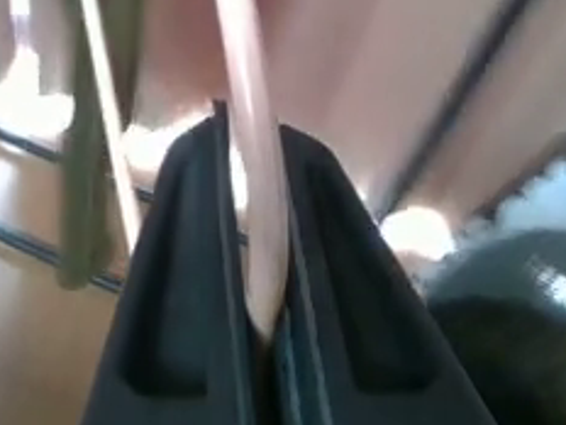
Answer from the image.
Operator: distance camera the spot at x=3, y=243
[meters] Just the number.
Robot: 1.069
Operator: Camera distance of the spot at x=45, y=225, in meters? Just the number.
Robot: 1.094
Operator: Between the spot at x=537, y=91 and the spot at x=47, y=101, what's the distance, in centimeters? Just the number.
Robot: 67.8
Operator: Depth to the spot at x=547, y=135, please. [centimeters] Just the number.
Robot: 102.6
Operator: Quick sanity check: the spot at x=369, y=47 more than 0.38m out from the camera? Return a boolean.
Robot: true
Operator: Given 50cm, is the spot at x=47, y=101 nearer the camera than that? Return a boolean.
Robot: false
